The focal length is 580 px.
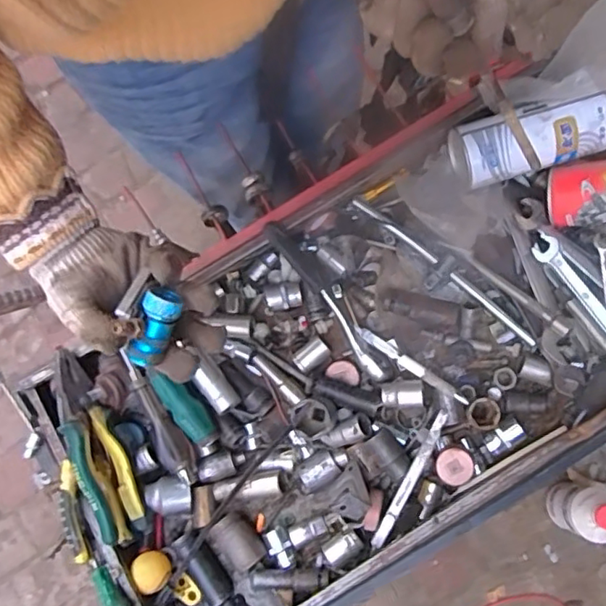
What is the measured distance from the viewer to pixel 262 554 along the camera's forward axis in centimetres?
58.7

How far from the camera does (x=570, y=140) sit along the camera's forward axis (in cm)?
53.8

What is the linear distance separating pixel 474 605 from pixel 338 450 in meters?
0.781

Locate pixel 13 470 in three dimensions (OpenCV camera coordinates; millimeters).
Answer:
(-636, 376, 1353)

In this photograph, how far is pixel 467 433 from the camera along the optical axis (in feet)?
1.937

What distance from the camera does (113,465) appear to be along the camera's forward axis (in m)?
0.589

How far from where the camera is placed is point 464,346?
23.66 inches

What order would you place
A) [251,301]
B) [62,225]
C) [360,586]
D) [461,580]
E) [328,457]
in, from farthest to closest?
[461,580] > [251,301] > [328,457] > [360,586] > [62,225]

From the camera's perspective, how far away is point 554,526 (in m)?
1.151

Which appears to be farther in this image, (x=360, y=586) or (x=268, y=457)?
(x=268, y=457)

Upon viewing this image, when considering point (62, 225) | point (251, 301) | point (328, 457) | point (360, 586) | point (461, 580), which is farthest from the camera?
point (461, 580)

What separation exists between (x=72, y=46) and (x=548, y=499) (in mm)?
1108

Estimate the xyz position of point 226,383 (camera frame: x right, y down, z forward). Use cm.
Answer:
(-7.5, 8.4, 60.8)

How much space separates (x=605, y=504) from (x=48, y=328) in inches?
48.96

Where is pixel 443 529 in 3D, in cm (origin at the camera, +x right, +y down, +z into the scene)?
(13.4, 21.2, 52.7)

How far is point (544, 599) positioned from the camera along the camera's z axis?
1.125 metres

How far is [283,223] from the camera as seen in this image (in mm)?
619

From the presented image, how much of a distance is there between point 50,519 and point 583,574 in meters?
1.145

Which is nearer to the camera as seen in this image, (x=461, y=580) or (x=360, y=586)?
(x=360, y=586)

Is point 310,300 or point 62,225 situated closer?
point 62,225

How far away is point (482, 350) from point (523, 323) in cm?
5.2

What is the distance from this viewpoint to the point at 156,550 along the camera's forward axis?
60.3 centimetres

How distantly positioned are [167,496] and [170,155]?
0.387 metres
